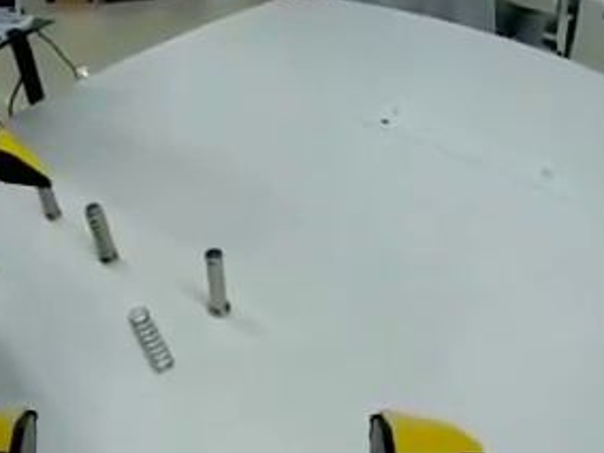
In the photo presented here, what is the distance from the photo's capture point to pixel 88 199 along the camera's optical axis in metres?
0.43

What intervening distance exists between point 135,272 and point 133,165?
17.0 cm

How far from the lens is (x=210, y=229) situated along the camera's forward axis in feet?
1.31

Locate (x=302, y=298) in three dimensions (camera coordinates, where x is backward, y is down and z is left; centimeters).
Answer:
(-34.5, 5.4, -0.1)

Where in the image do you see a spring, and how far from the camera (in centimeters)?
(101, 231), 33.7 centimeters

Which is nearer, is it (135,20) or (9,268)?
(9,268)

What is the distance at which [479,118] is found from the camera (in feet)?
1.95

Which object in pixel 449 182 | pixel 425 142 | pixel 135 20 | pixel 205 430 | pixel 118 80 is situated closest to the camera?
pixel 205 430

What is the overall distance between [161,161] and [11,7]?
314 millimetres

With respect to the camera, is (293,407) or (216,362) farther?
(216,362)

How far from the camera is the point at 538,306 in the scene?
0.34 m

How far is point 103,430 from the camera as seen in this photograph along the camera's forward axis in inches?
9.73

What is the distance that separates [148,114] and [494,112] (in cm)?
49.7

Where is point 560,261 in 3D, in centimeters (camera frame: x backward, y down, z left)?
(-38.7, 3.3, -25.4)

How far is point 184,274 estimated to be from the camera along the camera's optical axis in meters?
0.36

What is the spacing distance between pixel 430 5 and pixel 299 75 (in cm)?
73.6

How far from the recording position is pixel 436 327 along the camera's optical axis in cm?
32.8

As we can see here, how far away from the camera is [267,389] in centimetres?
28.4
